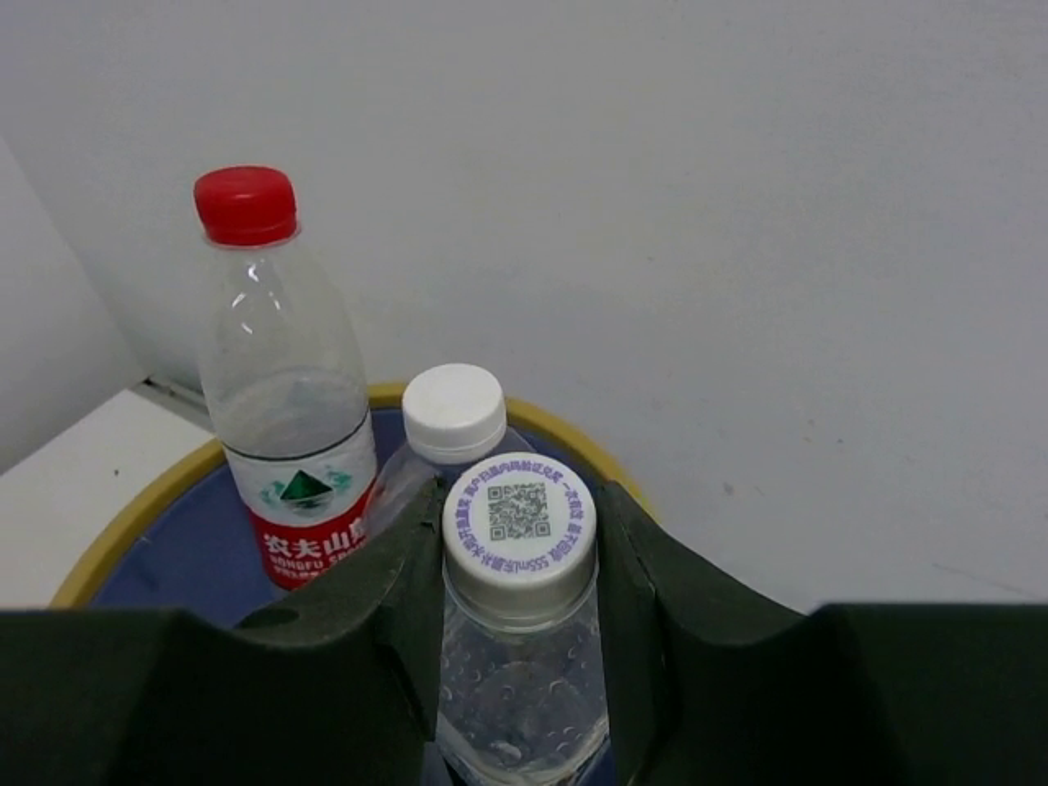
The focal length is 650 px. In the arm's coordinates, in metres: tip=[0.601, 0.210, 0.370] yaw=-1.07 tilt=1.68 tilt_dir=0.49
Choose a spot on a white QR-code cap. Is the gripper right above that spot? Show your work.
White QR-code cap: at (519, 521)
Where the gripper would land: (523, 494)
Offset right in the image ≈ 0.000 m
Offset up in the image ≈ -0.021 m
Image right, in the arm's axes = (cos(yaw), sin(yaw)) = (cos(-1.07), sin(-1.07)) = (0.480, -0.877)
Image up, in the arm's axes = (-sin(yaw), cos(yaw)) = (0.877, 0.480)
Move = offset right × image right + offset up × image up = 0.000 × (0.480, -0.877) + (-0.021) × (0.877, 0.480) = (-0.018, -0.010) m
Target = tip + move = (0.601, 0.210) + (-0.018, -0.010) = (0.583, 0.200) m
Distance to move = √((-0.018)² + (-0.010)²) = 0.021 m
Lined up (within 0.02 m)? 0.021 ≥ 0.02, so no
